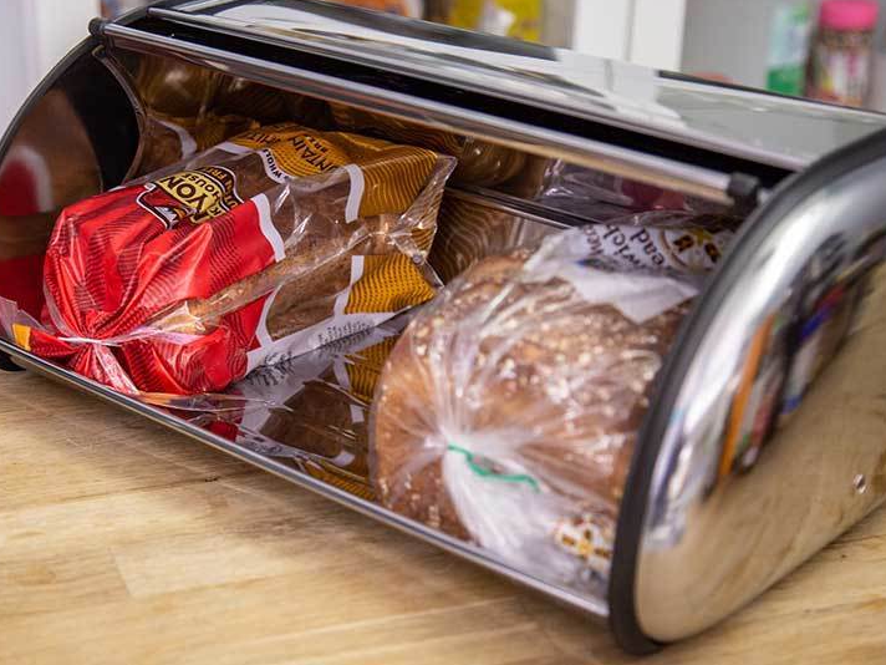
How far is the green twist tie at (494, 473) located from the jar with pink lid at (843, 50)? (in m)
Best guess: 1.059 meters.

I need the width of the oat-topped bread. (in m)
0.114 meters wide.

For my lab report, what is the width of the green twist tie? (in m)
Something like 0.004 meters.

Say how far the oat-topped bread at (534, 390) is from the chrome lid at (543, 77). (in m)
0.166 meters

